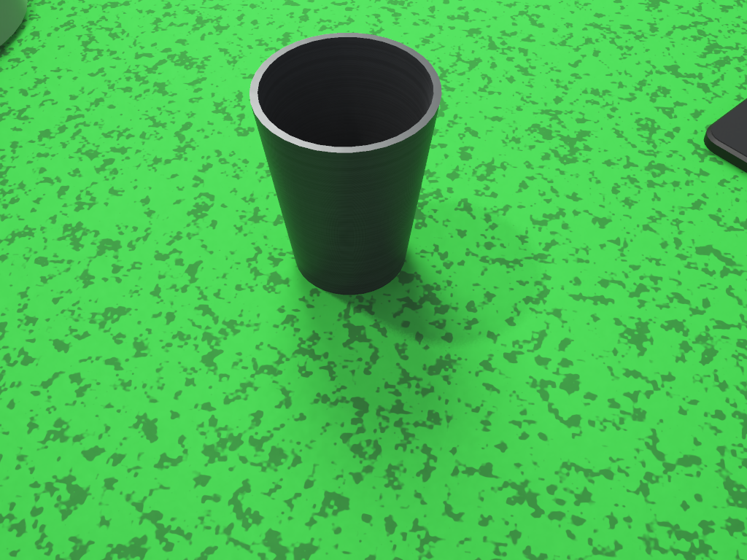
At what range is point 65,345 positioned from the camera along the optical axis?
36.1 cm

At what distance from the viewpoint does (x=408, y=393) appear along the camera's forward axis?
347 mm

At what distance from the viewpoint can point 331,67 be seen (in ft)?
1.164

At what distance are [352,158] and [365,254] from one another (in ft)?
0.194

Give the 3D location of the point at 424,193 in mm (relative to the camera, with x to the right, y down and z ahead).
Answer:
(24, -41, 419)

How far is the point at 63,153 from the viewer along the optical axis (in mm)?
437

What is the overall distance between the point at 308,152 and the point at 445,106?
17.2 centimetres

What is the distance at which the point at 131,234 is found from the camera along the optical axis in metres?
0.402

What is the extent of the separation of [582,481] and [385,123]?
0.163 m

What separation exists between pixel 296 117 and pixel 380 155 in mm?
67

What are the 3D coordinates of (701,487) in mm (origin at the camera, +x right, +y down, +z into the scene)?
(119, 76, 321)

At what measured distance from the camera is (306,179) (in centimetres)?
31.9

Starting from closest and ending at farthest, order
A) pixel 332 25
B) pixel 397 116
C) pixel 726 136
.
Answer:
pixel 397 116 < pixel 726 136 < pixel 332 25

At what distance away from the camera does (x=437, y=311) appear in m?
0.373

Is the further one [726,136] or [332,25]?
[332,25]

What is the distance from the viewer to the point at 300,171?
1.041 feet

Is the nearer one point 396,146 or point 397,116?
point 396,146
